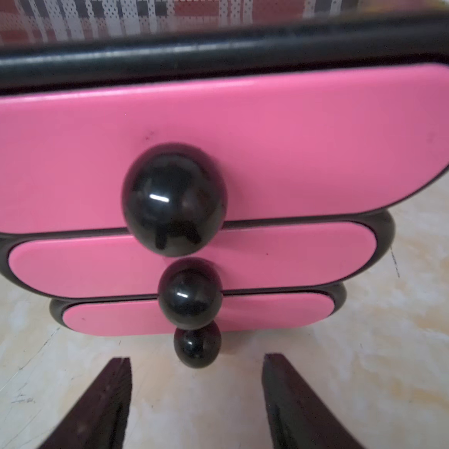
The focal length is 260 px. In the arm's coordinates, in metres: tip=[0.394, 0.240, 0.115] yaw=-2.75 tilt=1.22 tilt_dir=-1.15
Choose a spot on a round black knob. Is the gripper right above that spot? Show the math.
Round black knob: at (174, 195)
Where the gripper would land: (206, 426)
Offset right in the picture ~ -0.001 m
Offset up in the picture ~ 0.025 m
Picture right, in the arm's axes = (cos(yaw), sin(yaw)) = (cos(-2.75), sin(-2.75)) = (-0.924, -0.382)
Picture up, in the arm's axes = (-sin(yaw), cos(yaw)) = (0.382, -0.924)
Move = offset right * picture right + offset up * picture up = -0.001 * (-0.924, -0.382) + 0.025 * (0.382, -0.924) = (0.010, -0.023) m
Goal = tip + move = (0.394, 0.240) + (0.010, -0.023) = (0.404, 0.217) m
Length of the move = sqrt(0.010**2 + (-0.023)**2) = 0.025 m
Lined up (within 0.02 m)? 0.025 >= 0.02, so no
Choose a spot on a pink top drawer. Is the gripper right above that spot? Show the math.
Pink top drawer: at (318, 142)
Where the gripper would land: (206, 426)
Offset right in the picture ~ 0.041 m
Offset up in the picture ~ 0.041 m
Picture right, in the arm's axes = (cos(yaw), sin(yaw)) = (cos(-2.75), sin(-2.75)) = (-0.924, -0.382)
Picture up, in the arm's axes = (-sin(yaw), cos(yaw)) = (0.382, -0.924)
Move = offset right * picture right + offset up * picture up = 0.041 * (-0.924, -0.382) + 0.041 * (0.382, -0.924) = (-0.022, -0.054) m
Goal = tip + move = (0.394, 0.240) + (-0.022, -0.054) = (0.372, 0.186) m
Length of the move = sqrt((-0.022)**2 + (-0.054)**2) = 0.058 m
Lined up (within 0.02 m)? 0.058 >= 0.02, so no
